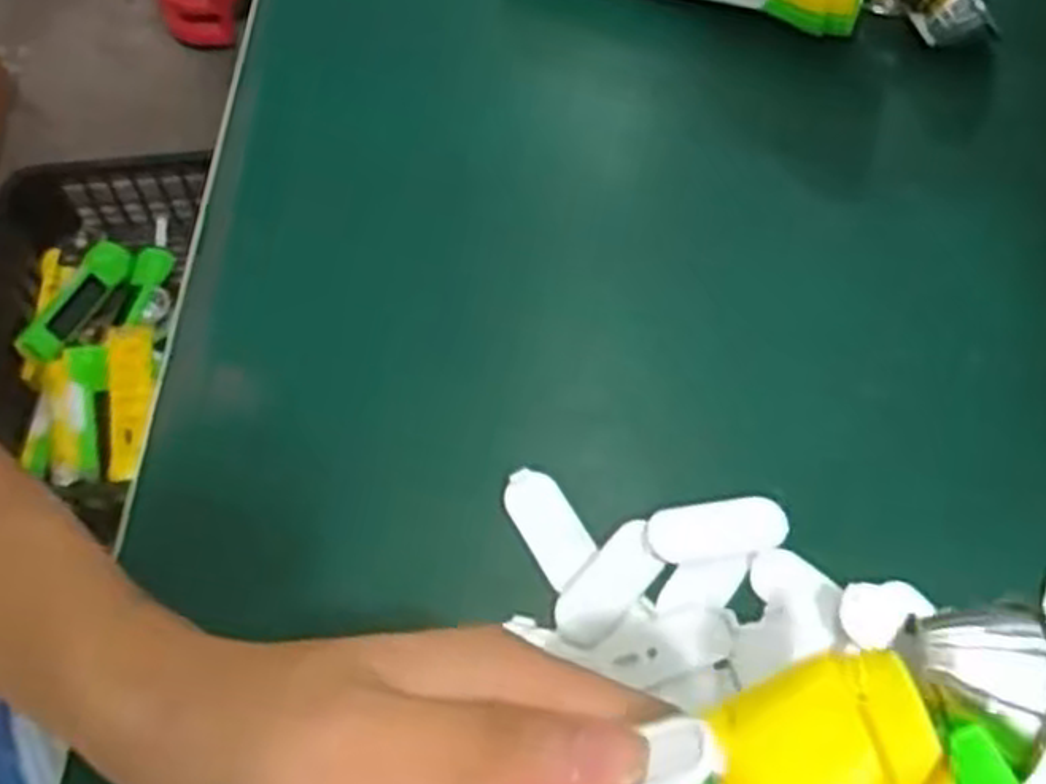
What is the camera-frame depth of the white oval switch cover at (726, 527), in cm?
37.6
